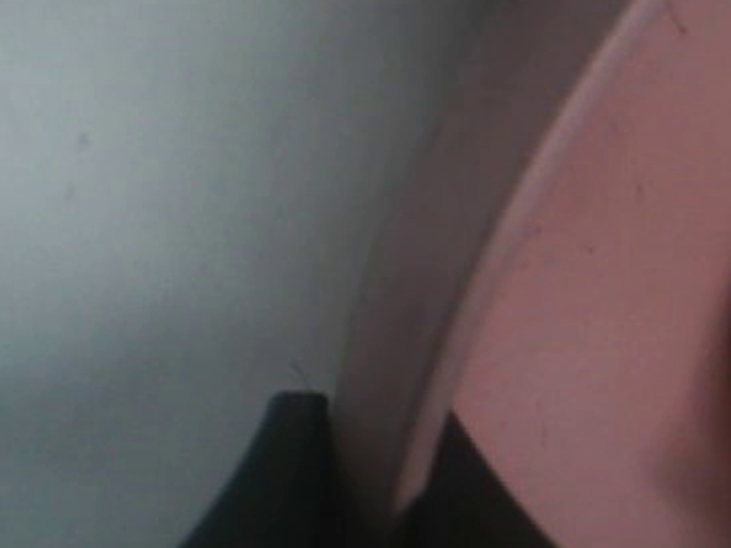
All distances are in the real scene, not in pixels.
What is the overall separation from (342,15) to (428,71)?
1.09 inches

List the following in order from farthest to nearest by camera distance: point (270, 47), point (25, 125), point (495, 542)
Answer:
point (270, 47), point (25, 125), point (495, 542)

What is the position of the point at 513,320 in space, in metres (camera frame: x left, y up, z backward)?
(-0.017, -0.005, -0.120)

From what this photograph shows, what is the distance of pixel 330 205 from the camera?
0.738ft

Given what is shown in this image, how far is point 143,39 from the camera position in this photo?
0.617ft

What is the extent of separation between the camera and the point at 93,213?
19.3 centimetres

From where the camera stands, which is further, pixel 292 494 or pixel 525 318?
pixel 525 318

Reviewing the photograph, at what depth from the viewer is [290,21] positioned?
205 mm

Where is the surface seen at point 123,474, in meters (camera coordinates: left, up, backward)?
(0.051, -0.042, -0.216)

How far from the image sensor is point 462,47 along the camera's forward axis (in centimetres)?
23.1

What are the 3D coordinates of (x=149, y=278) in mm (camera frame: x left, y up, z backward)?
(44, -1, -204)

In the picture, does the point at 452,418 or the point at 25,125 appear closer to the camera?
the point at 452,418

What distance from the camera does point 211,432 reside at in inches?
8.89

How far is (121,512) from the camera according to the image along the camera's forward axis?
219 millimetres

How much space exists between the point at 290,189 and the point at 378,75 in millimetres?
33

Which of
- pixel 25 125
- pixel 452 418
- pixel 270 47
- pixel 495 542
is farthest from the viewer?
pixel 270 47

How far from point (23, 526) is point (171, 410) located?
37 mm

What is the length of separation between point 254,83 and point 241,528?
133 mm

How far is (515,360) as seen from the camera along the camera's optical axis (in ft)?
0.399

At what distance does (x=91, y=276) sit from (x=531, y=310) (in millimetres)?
106

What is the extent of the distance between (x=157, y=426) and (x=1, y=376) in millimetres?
37

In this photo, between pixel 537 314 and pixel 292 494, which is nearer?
pixel 292 494

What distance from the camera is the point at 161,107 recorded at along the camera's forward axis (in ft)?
0.638
